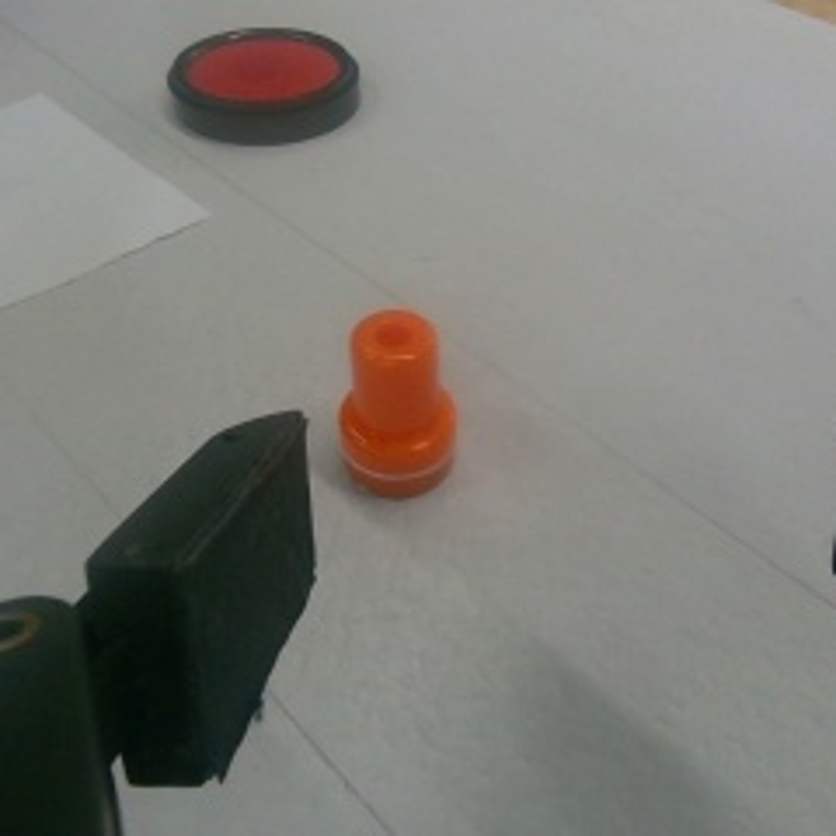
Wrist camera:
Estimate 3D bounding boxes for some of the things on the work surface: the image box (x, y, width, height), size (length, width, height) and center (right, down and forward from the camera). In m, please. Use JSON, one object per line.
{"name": "orange plastic peg", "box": [338, 310, 118, 188], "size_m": [0.023, 0.023, 0.037], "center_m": [-0.004, 0.001, 0.163]}

